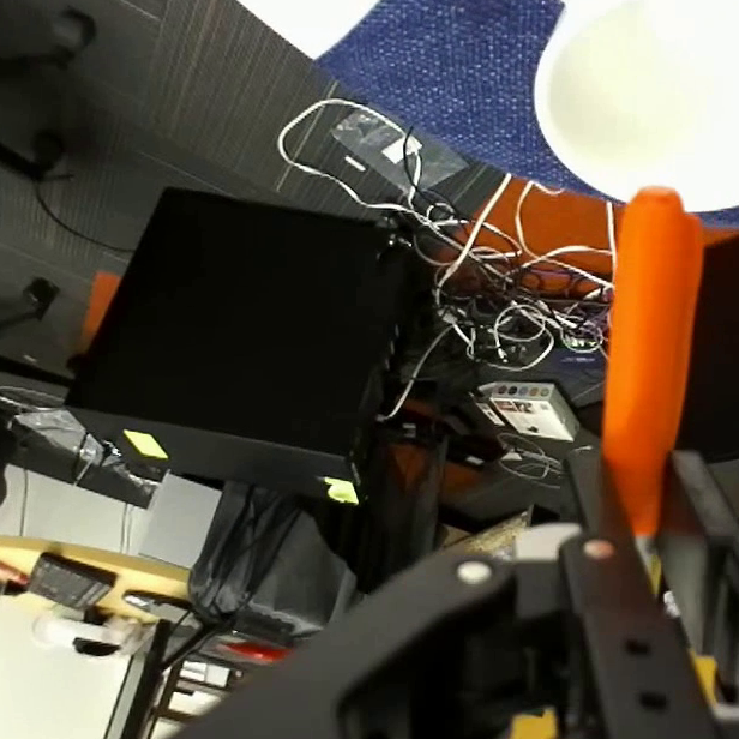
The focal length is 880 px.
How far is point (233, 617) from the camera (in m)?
1.695
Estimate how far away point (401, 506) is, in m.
2.239
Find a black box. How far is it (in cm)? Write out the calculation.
Location: (239, 328)
Opposite edges: (192, 474), (316, 213)
Span in pixels = √((316 - 192)² + (474 - 213)²) = 289 px
Actual span ≈ 56.5 cm
Depth = focal length × actual span / span in pixels = 880 × 56.5 / 289 = 172.0 cm
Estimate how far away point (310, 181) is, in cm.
167.4
